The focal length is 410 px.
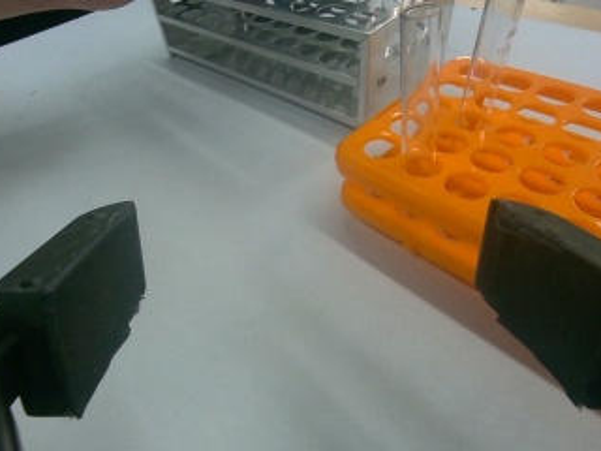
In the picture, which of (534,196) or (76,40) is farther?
(76,40)

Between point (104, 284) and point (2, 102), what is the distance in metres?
0.399

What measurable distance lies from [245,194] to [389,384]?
0.468 ft

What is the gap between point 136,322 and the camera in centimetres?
20.1

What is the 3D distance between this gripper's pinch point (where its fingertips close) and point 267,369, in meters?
0.091

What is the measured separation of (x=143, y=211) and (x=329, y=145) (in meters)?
0.133

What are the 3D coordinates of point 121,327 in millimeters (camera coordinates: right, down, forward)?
(-37, 21, 83)

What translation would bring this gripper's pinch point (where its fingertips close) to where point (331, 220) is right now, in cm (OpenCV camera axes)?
(1.4, -0.9, 12.7)

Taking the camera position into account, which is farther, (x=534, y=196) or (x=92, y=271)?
(x=534, y=196)

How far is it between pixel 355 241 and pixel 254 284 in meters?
0.061

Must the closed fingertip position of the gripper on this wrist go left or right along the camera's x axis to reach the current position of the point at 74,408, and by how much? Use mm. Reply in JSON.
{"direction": "left", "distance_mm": 42}

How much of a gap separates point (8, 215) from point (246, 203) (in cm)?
16.1

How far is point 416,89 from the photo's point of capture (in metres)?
0.165

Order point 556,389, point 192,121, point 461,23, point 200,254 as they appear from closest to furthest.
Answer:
point 556,389 → point 200,254 → point 192,121 → point 461,23

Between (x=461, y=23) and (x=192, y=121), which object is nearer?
(x=192, y=121)

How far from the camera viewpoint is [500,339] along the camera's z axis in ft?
0.606

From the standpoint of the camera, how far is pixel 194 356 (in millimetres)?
187

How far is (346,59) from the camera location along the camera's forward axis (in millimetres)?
274

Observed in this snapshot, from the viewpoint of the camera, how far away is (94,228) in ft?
0.257

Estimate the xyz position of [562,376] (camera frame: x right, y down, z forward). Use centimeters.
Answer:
(4.9, 2.8, 7.8)

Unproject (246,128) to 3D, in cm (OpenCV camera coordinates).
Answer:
(-4.1, -7.4, 31.0)

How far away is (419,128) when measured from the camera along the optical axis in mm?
185

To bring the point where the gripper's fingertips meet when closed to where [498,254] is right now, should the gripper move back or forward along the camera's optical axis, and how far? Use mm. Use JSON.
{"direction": "back", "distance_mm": 21}

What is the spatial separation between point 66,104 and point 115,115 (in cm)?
6.1

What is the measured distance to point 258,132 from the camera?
12.00 inches

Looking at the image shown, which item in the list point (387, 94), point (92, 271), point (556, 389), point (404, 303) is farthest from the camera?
point (387, 94)

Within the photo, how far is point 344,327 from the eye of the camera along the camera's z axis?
19.3cm
